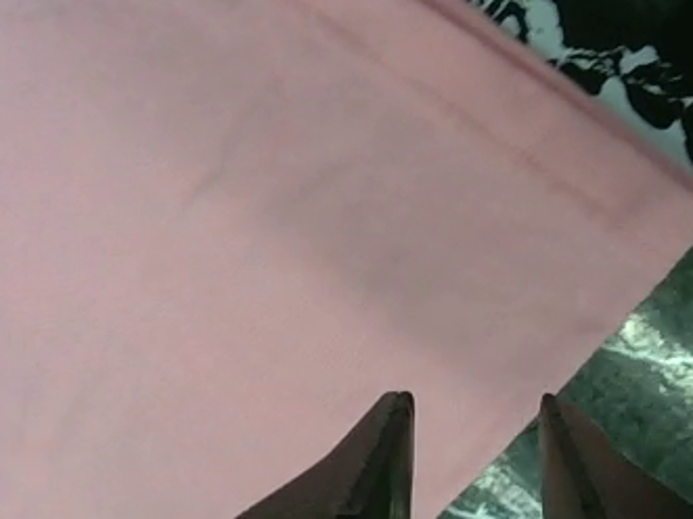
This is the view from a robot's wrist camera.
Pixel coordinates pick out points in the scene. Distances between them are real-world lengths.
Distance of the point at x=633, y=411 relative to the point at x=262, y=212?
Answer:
0.111m
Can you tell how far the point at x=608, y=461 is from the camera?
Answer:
0.104m
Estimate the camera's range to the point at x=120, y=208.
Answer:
0.247m
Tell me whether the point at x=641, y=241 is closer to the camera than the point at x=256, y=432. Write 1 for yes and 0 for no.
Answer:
1
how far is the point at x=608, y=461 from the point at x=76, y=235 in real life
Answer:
0.193m
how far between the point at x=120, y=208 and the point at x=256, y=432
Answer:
0.077m
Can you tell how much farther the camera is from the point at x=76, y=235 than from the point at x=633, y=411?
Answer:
0.058m
